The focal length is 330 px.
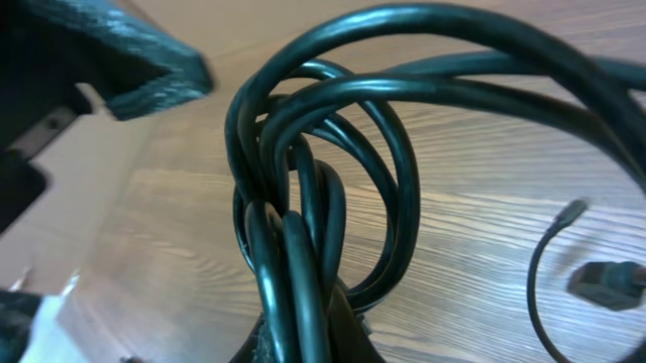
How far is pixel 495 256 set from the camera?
1.086ft

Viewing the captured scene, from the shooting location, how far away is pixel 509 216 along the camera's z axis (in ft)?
1.115

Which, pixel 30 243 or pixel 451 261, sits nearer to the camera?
pixel 451 261

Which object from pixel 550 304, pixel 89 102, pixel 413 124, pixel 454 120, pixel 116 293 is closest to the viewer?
pixel 89 102

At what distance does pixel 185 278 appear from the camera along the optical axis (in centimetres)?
59.2

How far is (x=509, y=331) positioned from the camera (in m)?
0.298

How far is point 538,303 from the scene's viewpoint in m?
0.294

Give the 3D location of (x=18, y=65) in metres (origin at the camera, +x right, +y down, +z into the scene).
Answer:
(-0.121, -0.046, 0.130)

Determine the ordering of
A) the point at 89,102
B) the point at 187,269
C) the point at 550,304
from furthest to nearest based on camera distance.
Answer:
the point at 187,269
the point at 550,304
the point at 89,102

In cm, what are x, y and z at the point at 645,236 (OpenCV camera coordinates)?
(27.5, 4.8, 27.5)

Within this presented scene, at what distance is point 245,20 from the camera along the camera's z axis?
30.93 inches

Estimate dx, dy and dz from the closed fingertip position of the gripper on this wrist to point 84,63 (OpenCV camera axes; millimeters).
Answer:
(-95, -82, 36)

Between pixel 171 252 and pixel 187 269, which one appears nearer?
pixel 187 269

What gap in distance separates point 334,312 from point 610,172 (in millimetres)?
362

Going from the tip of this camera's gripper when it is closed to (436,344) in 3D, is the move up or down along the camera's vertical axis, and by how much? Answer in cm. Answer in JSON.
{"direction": "down", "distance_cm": 13.0}

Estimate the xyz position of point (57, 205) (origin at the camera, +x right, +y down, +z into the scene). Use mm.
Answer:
(-660, 63, 812)

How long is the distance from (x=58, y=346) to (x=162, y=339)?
0.388 meters

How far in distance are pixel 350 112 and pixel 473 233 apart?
0.287 metres

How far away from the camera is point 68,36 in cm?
12.3

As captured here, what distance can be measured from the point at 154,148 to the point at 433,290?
85.1cm

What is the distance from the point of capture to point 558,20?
0.407 m

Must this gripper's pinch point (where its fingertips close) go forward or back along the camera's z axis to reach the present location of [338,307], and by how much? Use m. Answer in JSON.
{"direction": "back", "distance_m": 0.019}

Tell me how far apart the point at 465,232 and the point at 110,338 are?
68.6cm

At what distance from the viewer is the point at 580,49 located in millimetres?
376

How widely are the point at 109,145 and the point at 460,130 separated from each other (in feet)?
2.989

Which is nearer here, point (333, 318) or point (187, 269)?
point (333, 318)

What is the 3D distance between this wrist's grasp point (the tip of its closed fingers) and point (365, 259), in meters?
0.326
